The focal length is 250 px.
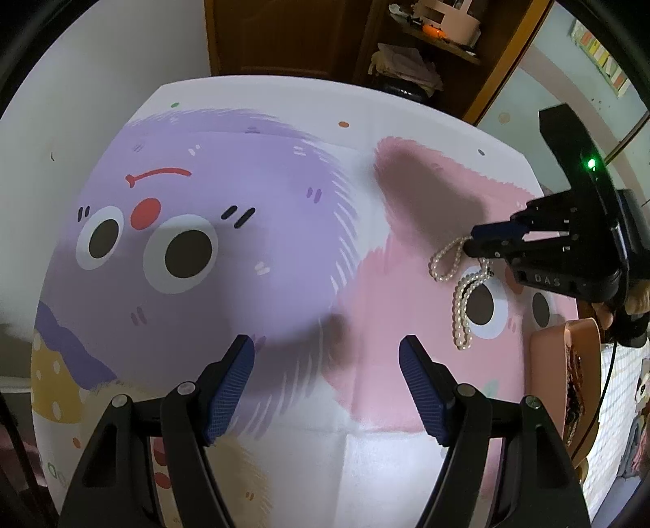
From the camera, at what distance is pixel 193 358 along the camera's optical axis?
0.481 feet

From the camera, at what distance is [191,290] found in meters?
0.16

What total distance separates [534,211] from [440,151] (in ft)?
0.48

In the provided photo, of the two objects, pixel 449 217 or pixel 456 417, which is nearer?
pixel 456 417

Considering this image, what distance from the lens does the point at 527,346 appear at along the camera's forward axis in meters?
0.19

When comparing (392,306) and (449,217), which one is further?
(449,217)

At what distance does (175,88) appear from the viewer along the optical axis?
0.25 m

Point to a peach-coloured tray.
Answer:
[569, 390]

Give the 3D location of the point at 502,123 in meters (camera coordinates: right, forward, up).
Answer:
(0.669, 0.622, 0.570)

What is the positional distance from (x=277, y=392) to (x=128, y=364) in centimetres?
11.5

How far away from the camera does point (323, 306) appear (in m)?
0.17

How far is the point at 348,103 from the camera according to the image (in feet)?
0.87

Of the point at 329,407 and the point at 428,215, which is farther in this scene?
the point at 428,215

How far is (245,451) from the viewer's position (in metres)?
0.13

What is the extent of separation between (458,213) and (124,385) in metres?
0.34

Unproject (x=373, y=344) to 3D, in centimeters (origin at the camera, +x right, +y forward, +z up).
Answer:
(3.5, 16.8, -4.8)

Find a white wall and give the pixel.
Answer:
[101, 81]

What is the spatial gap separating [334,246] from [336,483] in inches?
6.97

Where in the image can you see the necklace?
(461, 293)

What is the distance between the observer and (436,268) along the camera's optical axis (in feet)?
0.65
